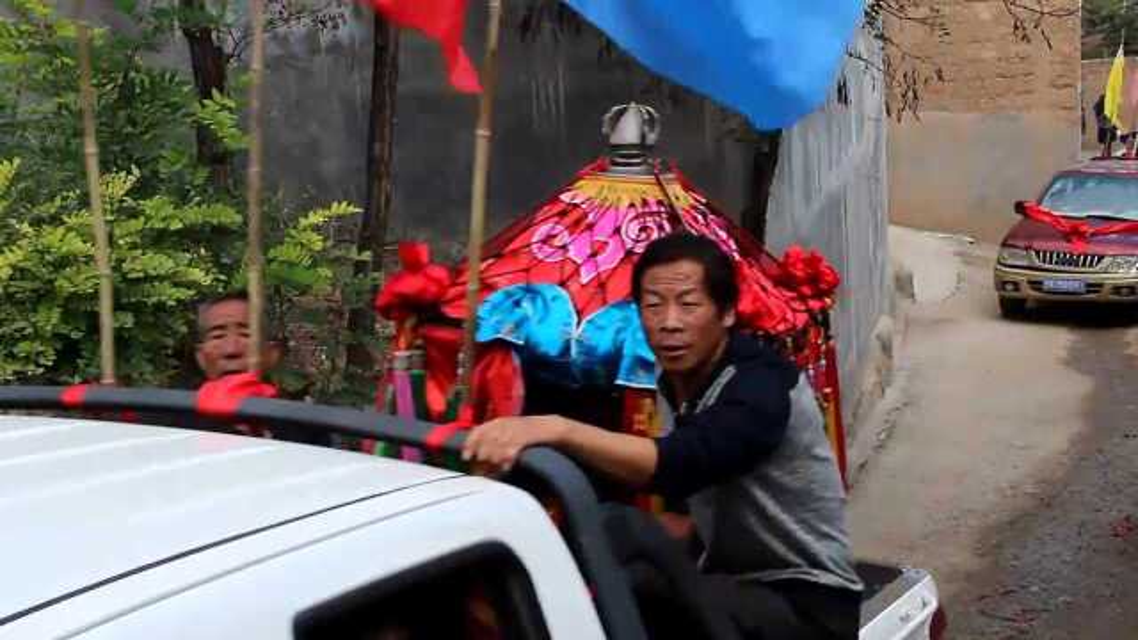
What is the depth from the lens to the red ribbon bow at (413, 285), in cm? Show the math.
Opposite edges: (425, 242), (391, 320)
Actual size across the line of sight: about 23.6 cm
Size in the image = sqrt((425 - 391)^2 + (320 - 242)^2) = 85 px
Focal length: about 1450 px
Depth = focal length * actual size / size in the image = 1450 * 23.6 / 85 = 402.6 cm
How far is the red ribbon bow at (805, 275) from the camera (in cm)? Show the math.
Opposite edges: (780, 255), (833, 302)
Actual size across the line of sight: about 23.1 cm
Size in the image = sqrt((833 - 780)^2 + (302 - 255)^2) = 71 px
Depth = focal length * actual size / size in the image = 1450 * 23.1 / 71 = 471.8 cm
